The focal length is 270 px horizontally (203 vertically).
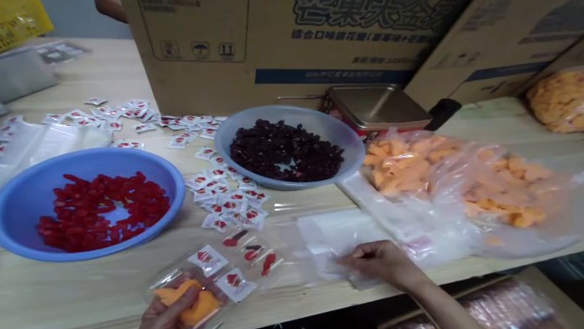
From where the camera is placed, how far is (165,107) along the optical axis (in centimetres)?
66.1

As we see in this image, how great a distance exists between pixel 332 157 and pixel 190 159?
0.321 m

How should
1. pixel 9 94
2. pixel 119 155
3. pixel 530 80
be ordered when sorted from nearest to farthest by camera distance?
pixel 119 155, pixel 9 94, pixel 530 80

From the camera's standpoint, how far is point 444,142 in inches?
27.81

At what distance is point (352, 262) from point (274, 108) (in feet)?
1.594

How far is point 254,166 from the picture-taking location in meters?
0.565

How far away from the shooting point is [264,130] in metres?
0.630

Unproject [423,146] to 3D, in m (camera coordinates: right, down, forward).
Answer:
(0.310, -0.051, 0.679)

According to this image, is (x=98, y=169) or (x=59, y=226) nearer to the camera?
(x=59, y=226)

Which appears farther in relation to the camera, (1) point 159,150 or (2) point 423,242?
(1) point 159,150

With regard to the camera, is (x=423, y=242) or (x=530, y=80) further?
(x=530, y=80)

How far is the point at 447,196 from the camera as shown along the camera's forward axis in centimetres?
50.8

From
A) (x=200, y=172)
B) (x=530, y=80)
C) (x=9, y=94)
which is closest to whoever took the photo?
(x=200, y=172)

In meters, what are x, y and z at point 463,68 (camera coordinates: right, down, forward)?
(0.436, -0.318, 0.779)

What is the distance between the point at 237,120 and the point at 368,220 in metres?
0.404

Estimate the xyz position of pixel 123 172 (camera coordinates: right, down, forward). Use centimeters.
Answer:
(-32.1, 1.9, 48.4)

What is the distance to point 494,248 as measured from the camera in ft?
1.534

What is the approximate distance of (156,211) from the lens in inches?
18.18

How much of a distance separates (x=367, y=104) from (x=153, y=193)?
0.651 metres

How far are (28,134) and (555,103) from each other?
1.451 m

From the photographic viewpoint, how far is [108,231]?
0.421 meters

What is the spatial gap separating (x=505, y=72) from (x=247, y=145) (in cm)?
83.9

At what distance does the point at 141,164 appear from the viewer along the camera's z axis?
0.468m
